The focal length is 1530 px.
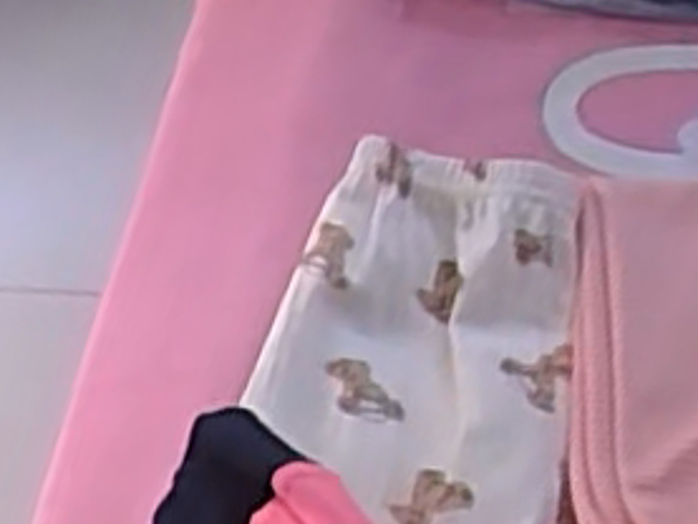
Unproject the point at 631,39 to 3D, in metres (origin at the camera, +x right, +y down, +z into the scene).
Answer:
(0.142, -0.112, 0.793)

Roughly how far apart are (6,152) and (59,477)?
0.885 meters

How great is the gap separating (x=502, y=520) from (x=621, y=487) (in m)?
0.046

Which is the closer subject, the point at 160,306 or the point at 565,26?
the point at 160,306

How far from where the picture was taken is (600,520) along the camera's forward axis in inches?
22.62

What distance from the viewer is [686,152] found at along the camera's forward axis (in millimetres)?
731

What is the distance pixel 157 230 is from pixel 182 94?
0.095 m

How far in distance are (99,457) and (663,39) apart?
36.3 cm

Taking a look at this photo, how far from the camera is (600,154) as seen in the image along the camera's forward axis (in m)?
0.746

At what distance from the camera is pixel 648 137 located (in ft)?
2.449

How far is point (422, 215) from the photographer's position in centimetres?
68.4

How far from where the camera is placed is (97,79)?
1481mm

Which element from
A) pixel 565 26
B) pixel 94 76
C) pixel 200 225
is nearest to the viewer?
pixel 200 225

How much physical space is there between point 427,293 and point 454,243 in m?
0.029

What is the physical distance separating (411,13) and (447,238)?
194 mm

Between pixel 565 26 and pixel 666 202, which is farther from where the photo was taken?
pixel 565 26

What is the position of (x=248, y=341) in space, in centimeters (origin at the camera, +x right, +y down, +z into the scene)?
(-4.3, 3.4, 64.8)

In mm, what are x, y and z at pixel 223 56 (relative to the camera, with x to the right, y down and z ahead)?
(-64, -103, 777)

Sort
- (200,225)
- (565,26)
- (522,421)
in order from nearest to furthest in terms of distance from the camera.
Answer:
(522,421)
(200,225)
(565,26)

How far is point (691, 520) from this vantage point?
1.875 ft

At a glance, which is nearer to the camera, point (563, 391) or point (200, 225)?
point (563, 391)

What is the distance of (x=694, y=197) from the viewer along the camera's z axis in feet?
2.335

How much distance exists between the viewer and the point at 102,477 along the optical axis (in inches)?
24.48
